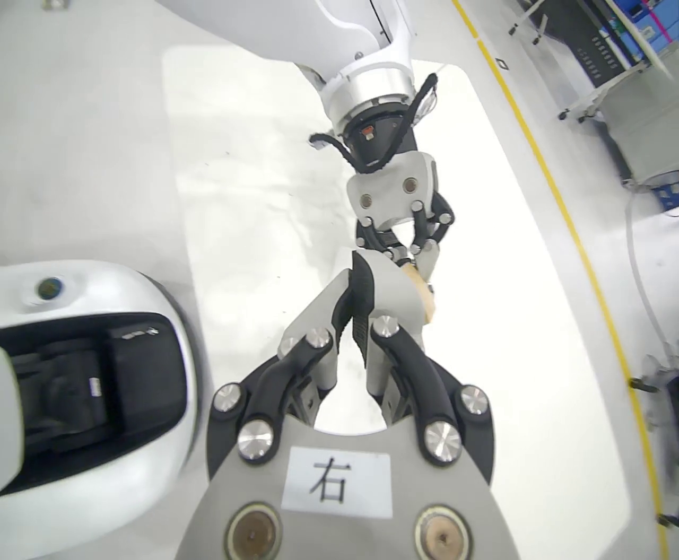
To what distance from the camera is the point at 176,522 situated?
226 mm

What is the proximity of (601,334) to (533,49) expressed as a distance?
2.694 m

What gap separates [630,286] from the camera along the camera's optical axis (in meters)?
1.770

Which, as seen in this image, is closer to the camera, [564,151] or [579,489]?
[579,489]

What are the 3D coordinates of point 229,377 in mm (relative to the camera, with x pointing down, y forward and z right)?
(128, 276, -136)

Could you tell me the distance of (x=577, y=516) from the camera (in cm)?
35.7

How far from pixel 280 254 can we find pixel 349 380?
0.180m

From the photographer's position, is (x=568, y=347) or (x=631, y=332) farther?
(x=631, y=332)

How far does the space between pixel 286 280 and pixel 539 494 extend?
1.617 feet

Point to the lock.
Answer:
[427, 299]

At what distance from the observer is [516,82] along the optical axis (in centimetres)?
203.1

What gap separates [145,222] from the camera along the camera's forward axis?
29.0cm

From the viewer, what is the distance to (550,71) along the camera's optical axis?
2304mm

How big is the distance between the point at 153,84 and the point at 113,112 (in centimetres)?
7.1

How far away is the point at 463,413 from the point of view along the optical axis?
7.0cm

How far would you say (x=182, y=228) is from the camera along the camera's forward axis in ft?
0.987

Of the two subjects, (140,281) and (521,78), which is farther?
(521,78)

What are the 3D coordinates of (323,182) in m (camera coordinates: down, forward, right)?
(-0.123, 0.376, -0.037)
